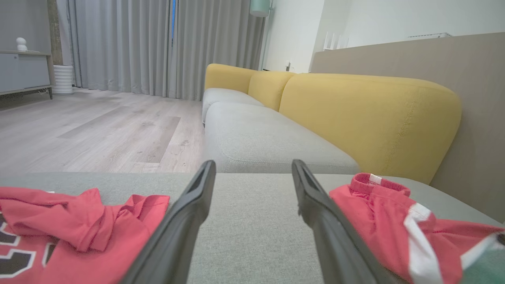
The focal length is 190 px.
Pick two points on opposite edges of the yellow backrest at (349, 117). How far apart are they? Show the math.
True size ≈ 110.5 cm
Edges: (280, 104), (453, 137)
Apparent size = √((453 - 280)² + (137 - 104)²) = 176 px
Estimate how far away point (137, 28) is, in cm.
288.5
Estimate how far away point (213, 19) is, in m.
3.071
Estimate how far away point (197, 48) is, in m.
3.169
